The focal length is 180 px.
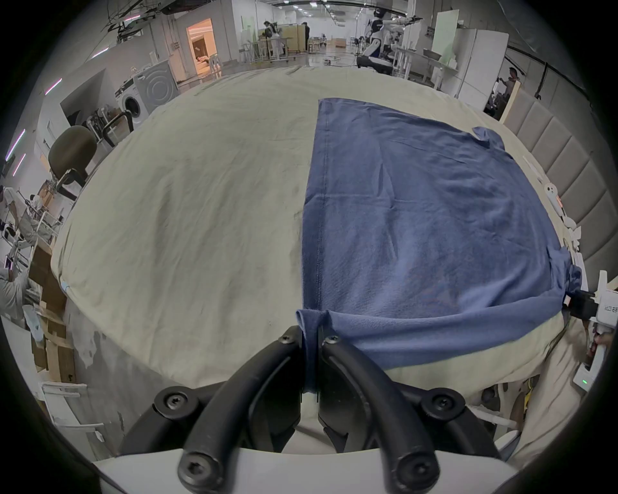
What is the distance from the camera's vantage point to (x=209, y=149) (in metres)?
0.242

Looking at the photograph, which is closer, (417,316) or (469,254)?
(417,316)

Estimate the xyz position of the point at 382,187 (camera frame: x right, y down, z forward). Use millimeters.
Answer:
(84, -69, 194)

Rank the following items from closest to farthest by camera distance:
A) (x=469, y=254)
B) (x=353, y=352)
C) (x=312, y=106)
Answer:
(x=353, y=352)
(x=469, y=254)
(x=312, y=106)

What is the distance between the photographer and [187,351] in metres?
0.119

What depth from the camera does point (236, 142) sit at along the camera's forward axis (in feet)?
0.799

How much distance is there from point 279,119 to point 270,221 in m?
0.227

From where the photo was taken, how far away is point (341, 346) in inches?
3.12

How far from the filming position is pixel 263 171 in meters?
0.207

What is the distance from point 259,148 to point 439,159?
0.940ft

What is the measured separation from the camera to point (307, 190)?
19.2cm

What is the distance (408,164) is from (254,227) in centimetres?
21.8

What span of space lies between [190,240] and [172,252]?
26 mm

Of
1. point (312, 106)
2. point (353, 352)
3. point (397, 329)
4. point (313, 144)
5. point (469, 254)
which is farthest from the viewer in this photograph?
point (312, 106)

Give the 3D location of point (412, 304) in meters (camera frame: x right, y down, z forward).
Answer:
(0.090, 0.049, 0.138)

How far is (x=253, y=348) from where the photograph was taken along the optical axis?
12.5 cm

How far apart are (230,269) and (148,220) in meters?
0.158

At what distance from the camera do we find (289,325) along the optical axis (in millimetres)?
133

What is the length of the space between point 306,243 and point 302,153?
135 millimetres

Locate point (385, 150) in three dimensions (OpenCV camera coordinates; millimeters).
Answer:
(110, -139, 226)

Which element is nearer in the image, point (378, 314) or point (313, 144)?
point (378, 314)

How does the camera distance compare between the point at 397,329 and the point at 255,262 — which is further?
the point at 255,262

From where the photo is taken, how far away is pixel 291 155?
22.0 cm
